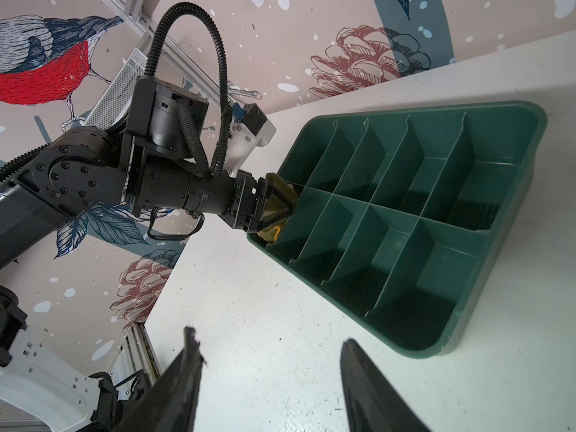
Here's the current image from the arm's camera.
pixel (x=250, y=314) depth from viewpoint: 44.4 centimeters.
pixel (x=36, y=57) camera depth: 52.1 centimeters.
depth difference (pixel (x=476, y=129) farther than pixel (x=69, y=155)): 8.1 centimeters.
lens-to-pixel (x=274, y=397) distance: 34.6 centimeters.
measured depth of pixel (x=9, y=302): 29.4 centimeters.
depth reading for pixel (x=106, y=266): 67.3 centimeters.
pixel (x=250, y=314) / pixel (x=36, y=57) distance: 73.8 centimeters.
